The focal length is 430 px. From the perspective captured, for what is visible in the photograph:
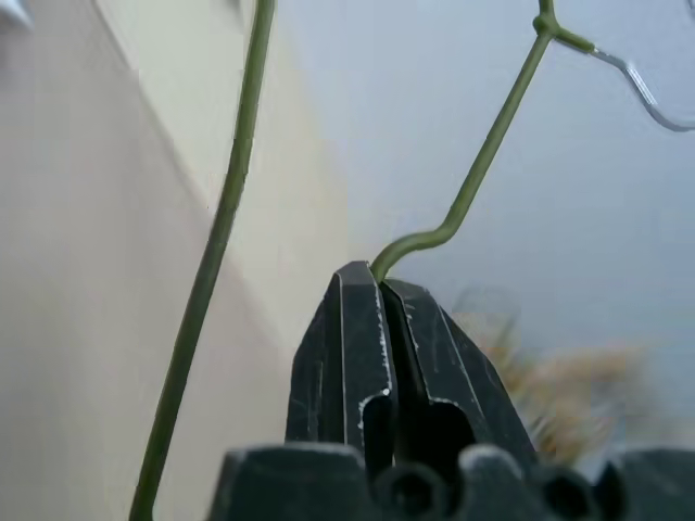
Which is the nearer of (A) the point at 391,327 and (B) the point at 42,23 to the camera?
(A) the point at 391,327

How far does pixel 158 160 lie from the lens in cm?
28.2

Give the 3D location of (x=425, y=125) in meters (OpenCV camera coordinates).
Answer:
(0.122, -0.197, 0.635)

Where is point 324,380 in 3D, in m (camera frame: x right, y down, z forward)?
(-0.003, 0.018, 0.064)

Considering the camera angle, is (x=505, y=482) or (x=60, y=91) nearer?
(x=505, y=482)

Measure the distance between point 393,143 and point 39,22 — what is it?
49.5 centimetres

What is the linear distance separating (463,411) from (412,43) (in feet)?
2.010

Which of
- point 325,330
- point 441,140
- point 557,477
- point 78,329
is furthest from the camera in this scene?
point 441,140

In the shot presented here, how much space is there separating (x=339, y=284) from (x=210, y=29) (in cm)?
41.4

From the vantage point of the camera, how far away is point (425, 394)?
61 millimetres

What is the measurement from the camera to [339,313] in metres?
0.073

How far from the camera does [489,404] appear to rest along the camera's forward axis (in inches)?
2.40

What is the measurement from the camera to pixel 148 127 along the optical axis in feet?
0.924

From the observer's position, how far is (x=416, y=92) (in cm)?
61.2

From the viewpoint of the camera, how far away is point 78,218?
0.208 metres

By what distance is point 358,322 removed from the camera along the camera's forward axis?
0.233 ft

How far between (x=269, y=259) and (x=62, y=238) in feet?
0.680

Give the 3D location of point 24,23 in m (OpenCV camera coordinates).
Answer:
(-0.155, -0.115, 0.208)

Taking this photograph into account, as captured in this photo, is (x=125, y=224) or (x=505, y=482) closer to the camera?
(x=505, y=482)

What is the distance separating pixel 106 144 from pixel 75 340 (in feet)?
0.374

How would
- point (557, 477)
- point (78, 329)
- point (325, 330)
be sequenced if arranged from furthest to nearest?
point (78, 329)
point (325, 330)
point (557, 477)

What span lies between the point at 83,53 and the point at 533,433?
0.500 m

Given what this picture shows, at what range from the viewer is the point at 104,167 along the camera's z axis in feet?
0.770
